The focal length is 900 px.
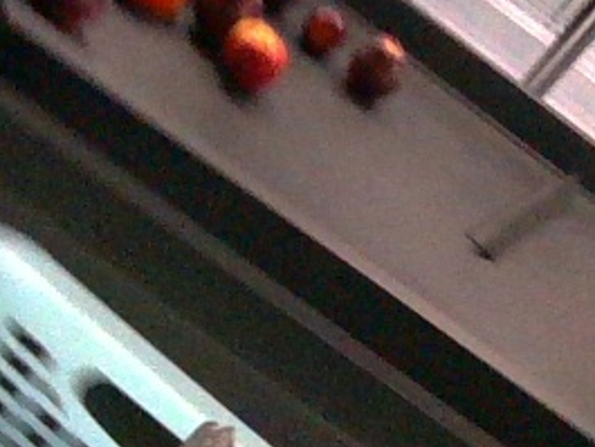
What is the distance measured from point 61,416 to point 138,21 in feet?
2.287

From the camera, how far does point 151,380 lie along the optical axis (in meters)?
0.440

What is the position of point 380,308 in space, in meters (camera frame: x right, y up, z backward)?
(0.077, -0.078, -0.814)

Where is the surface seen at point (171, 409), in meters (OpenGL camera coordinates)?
(-0.061, -0.092, -0.443)

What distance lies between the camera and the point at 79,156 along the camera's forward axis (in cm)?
73.2

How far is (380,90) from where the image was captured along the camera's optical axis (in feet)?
4.099

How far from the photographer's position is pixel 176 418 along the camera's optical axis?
44.3 cm

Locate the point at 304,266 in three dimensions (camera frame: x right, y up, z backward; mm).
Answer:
(7, -39, -816)

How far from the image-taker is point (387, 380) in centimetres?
73.8

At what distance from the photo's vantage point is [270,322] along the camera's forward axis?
73.9 cm

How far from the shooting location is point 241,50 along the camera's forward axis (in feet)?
3.520

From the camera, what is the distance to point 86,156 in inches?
28.88

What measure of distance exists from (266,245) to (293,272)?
0.035m

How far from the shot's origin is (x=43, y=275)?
1.451ft
